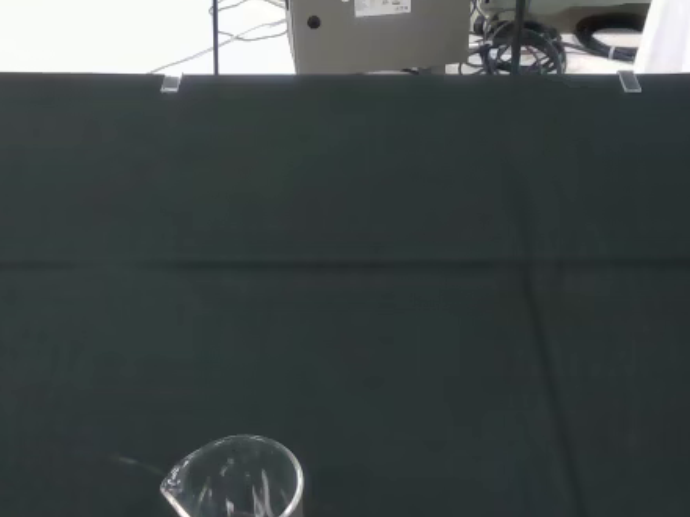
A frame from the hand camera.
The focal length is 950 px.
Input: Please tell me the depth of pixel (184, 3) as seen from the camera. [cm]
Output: 276.1 cm
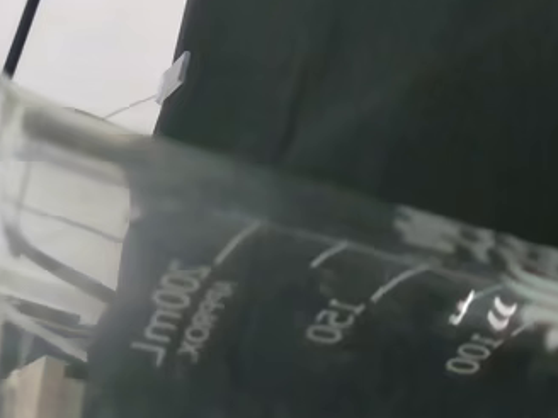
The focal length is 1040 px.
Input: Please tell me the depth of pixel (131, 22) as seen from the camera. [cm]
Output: 215.6 cm
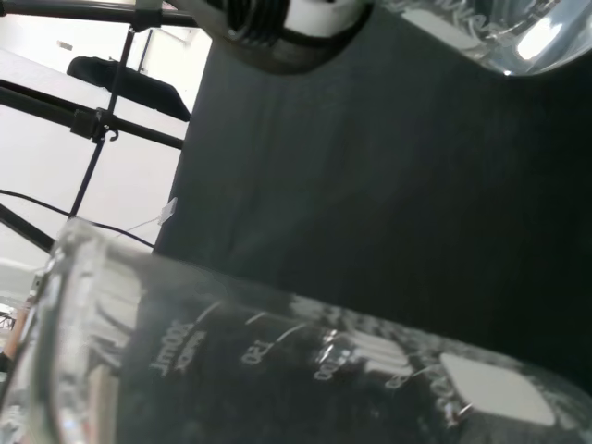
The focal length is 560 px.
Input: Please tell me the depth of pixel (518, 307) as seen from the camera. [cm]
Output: 13.4 cm
